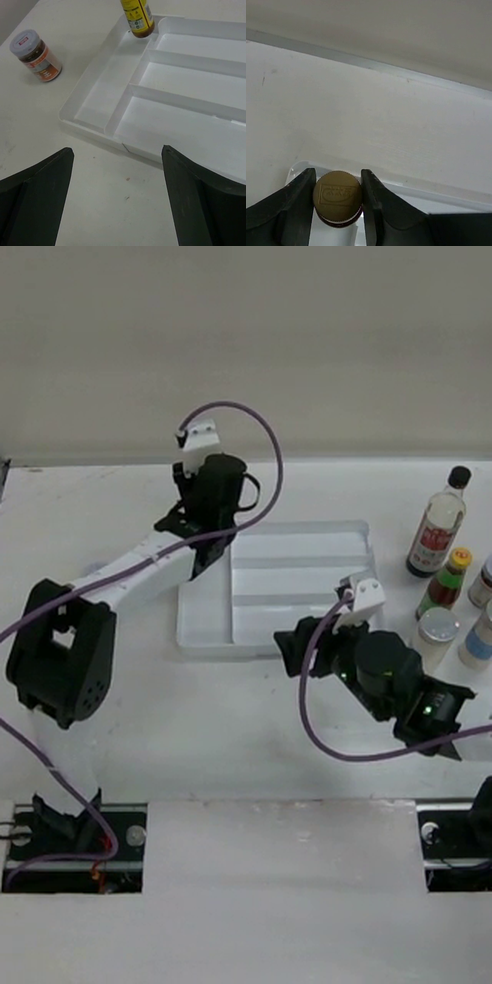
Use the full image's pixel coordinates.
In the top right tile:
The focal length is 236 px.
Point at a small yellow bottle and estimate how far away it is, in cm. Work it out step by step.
Position in the image: (336, 198)
Edges: (337, 170), (337, 227)
Span in pixels = 227 - 170 = 57 px
Real span: about 3.2 cm
Depth = focal length * real span / span in pixels = 236 * 3.2 / 57 = 13.2 cm
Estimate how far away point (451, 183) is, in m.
0.34
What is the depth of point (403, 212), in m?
0.08
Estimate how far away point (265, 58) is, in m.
0.37
